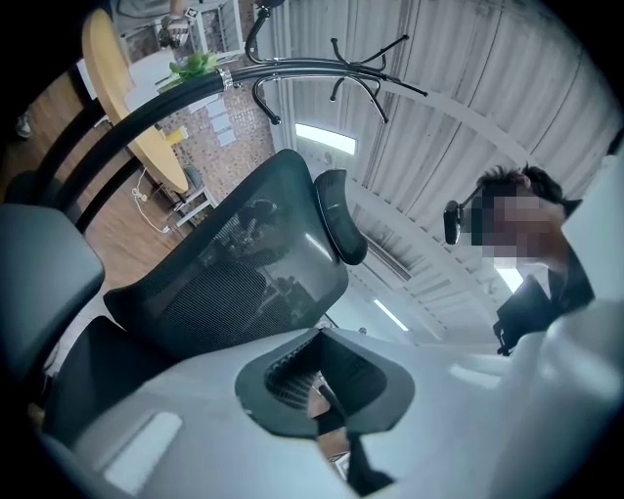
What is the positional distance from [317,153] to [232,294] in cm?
279.3

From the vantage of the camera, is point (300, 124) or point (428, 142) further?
point (300, 124)

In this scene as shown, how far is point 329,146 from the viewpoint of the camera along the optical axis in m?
1.682

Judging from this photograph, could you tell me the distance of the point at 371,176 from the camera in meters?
2.057

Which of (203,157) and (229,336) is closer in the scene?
(229,336)

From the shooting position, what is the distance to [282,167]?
0.299 metres

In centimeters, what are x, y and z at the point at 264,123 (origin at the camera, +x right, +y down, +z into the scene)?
(-85.7, -224.5, 210.3)

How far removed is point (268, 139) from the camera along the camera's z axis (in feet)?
7.772

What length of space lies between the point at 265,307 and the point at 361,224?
2853 mm

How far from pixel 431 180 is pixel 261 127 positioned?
2795mm

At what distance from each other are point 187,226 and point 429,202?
3787mm

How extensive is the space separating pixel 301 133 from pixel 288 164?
2.110 metres

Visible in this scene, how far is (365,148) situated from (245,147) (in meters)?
2.001

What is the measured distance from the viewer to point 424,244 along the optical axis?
185.0 centimetres

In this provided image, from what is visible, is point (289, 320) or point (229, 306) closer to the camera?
point (229, 306)

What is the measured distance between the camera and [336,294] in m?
0.515

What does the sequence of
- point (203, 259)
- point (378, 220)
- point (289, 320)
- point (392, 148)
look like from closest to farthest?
1. point (203, 259)
2. point (289, 320)
3. point (392, 148)
4. point (378, 220)

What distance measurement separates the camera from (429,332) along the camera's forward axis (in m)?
2.510

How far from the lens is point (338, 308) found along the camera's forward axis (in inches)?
151.25

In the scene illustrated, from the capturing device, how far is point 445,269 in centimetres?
170.8

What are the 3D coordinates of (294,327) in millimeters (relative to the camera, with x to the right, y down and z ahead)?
(-50, 222, 389)

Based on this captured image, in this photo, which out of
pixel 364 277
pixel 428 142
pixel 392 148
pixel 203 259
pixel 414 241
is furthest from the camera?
pixel 364 277

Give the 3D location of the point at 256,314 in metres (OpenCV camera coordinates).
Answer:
(-0.125, 0.146, 0.304)
